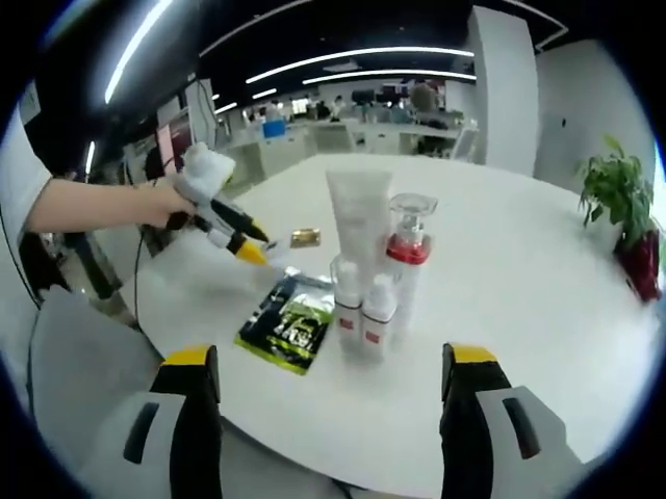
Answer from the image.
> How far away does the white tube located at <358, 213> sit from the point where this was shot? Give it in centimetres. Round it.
20 cm or so.
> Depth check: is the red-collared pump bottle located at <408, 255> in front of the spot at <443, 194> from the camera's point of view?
Yes.
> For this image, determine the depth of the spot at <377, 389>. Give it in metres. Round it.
It's 0.20 m away.
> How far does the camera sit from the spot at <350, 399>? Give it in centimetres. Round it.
Roughly 19 cm from the viewpoint.
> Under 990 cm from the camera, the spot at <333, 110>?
Yes.
